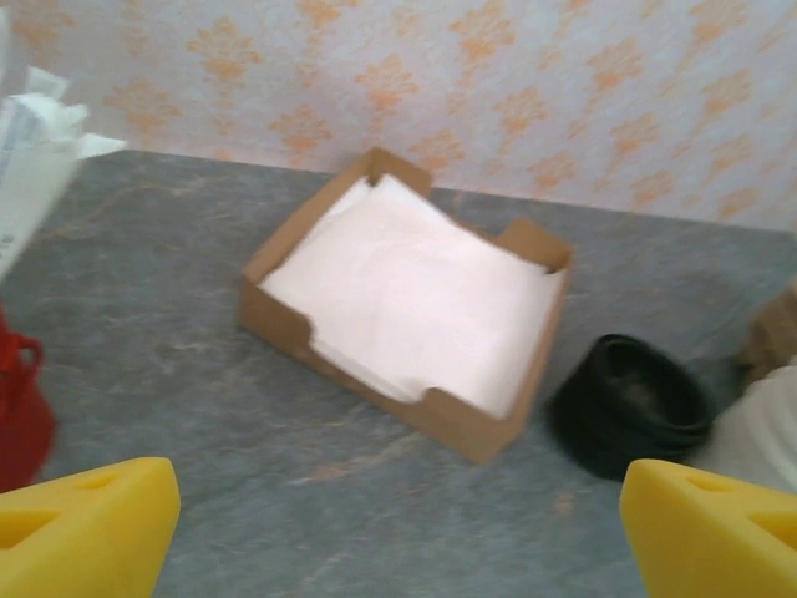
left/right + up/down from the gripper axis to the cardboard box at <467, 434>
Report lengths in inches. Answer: Shift 1.8 inches right and 5.8 inches down.
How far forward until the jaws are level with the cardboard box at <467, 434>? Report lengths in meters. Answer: 0.182 meters more.
